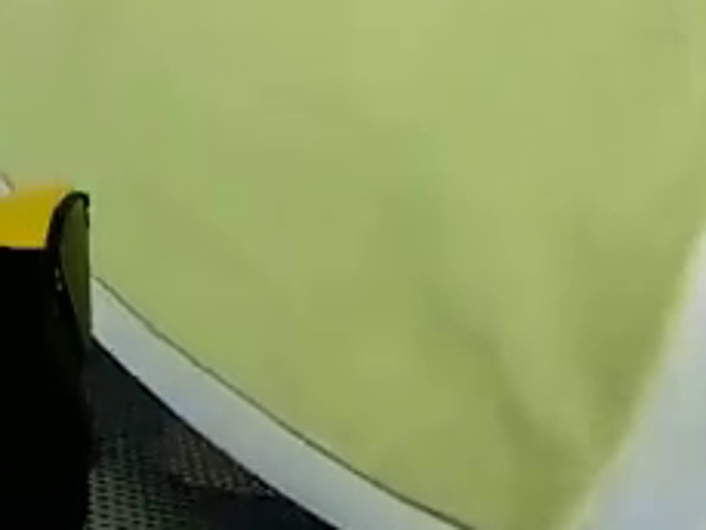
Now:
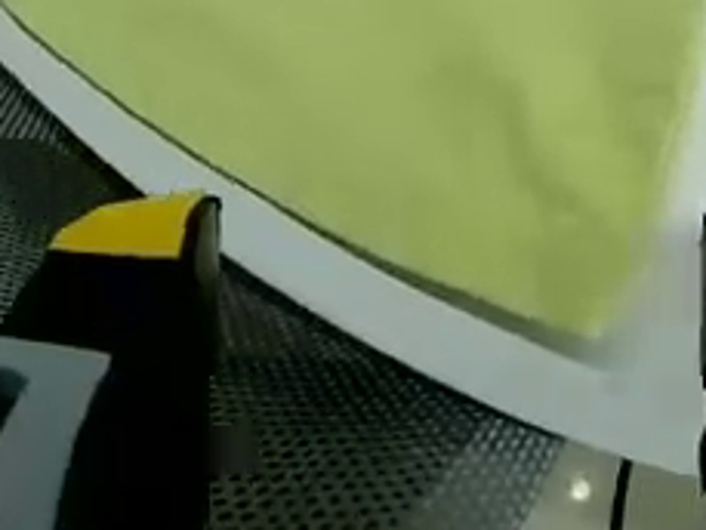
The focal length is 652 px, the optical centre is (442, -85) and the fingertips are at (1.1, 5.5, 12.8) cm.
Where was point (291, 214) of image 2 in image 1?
[269, 415]
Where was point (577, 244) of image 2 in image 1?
[539, 465]
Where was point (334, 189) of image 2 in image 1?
[309, 393]
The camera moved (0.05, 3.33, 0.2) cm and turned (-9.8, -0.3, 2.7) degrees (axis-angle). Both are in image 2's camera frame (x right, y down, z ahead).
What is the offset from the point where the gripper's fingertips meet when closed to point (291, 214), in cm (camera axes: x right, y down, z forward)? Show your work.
In image 1: (269, 415)
Lens distortion: too large to triangulate
Estimated depth ≈ 14.0 cm
Right of the camera ≈ -3.6 cm
Down from the camera ≈ 7.1 cm
From the fingertips = (right, down, depth) − fingertips = (-3.6, 7.1, 14.0) − (1.1, 5.5, 12.8) = (-4.7, 1.6, 1.2) cm
Would the fingertips close on that exact spot? maybe
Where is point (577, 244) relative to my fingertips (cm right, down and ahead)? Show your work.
In image 1: (539, 465)
Lens distortion: too large to triangulate
Estimated depth ≈ 12.2 cm
Right of the camera ≈ 2.8 cm
Down from the camera ≈ 6.9 cm
From the fingertips = (right, down, depth) − fingertips = (2.8, 6.9, 12.2) − (1.1, 5.5, 12.8) = (1.7, 1.4, -0.6) cm
Would the fingertips close on that exact spot? maybe
